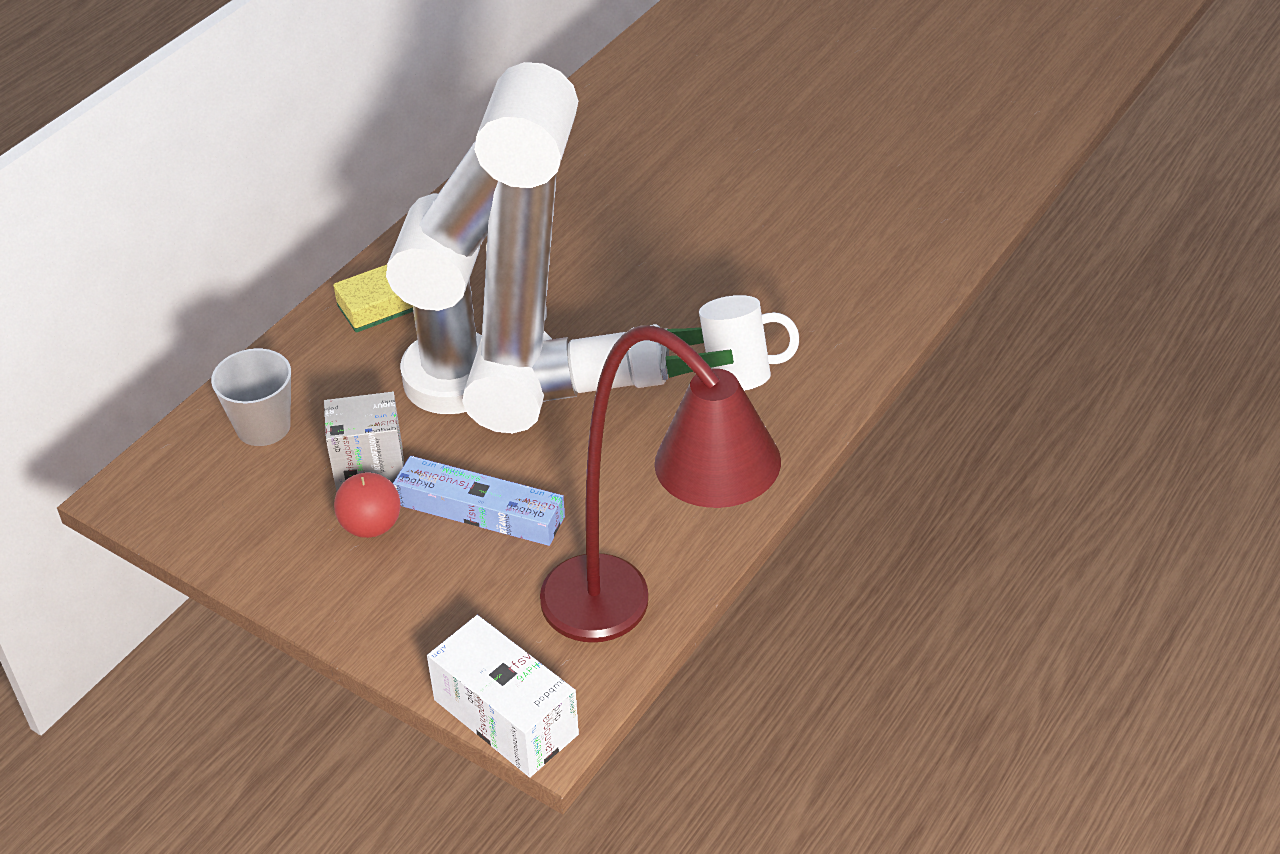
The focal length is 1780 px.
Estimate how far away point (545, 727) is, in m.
1.646
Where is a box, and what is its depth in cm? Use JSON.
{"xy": [503, 695], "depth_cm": 165.0}
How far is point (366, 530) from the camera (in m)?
1.852
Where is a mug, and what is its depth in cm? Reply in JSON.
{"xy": [744, 337], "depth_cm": 190.0}
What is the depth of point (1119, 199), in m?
3.223
